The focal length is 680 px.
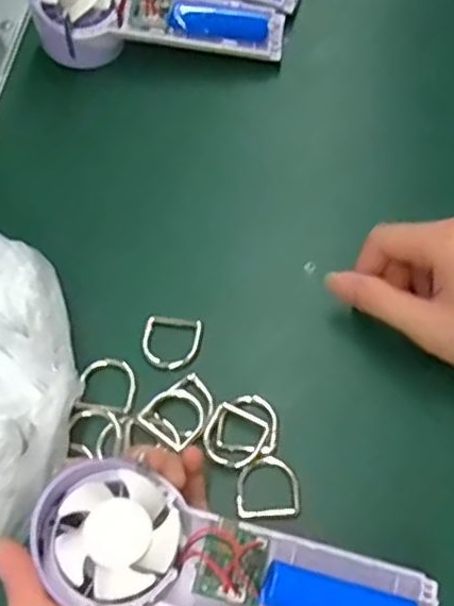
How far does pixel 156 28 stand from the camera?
0.474 m

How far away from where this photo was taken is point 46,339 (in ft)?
1.152

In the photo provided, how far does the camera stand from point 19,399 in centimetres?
34.2

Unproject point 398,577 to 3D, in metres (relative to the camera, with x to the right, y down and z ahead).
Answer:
(0.076, 0.122, 0.292)

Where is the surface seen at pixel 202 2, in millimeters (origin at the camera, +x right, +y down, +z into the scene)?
(-16, -212, 492)

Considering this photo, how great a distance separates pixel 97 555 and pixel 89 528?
10 mm

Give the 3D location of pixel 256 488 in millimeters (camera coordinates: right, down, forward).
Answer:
(16, 97, 350)

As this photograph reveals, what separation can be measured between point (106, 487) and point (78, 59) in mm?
322

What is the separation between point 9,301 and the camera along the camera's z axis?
0.353m

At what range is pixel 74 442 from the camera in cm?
36.8

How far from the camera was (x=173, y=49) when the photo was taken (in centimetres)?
49.1

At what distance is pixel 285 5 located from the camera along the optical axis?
1.631ft

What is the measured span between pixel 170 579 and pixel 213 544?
0.022 metres

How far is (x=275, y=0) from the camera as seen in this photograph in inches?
19.76

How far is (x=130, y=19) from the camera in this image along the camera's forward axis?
0.481 metres
